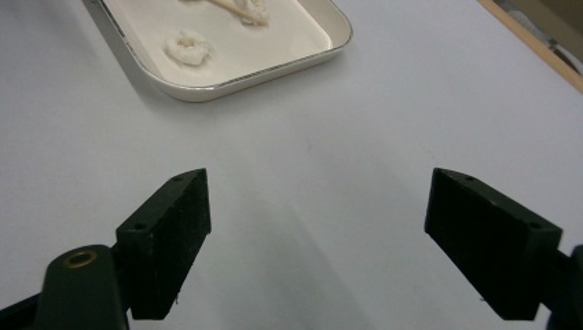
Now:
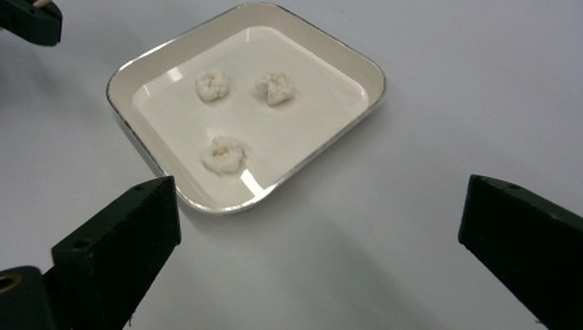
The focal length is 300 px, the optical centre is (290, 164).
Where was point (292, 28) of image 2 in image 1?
out of view
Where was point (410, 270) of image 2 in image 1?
[333, 184]
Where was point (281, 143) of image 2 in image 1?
[245, 57]
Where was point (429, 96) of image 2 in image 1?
[381, 64]
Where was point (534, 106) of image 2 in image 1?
[456, 97]
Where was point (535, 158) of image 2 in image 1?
[446, 133]
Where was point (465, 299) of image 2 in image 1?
[370, 214]
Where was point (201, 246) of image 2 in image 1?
[146, 120]
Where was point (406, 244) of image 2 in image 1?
[334, 165]
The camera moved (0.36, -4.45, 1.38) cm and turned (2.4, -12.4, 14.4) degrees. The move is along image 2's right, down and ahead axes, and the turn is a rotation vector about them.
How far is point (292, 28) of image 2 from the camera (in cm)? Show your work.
Match in image 1: out of view, so can't triangulate
Depth by eye ≈ 23.9 cm
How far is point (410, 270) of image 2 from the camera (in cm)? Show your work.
Match in image 1: (333, 184)
Lens distortion: small
With the camera's turn undone = (333, 184) rotated by (-2.4, 12.4, -14.4) degrees = (408, 178)
Shift in y = 178 - 270 = -92 px
Pixels from centre = 178 - 164 = 14 px
Depth = (focal length × move down - pixels from centre × move ahead) / shift = (300 × (-4.45) - 14 × 1.38) / (-92) = (-1335 - 19.32) / (-92) = -1354.32 / (-92) = 14.7 cm
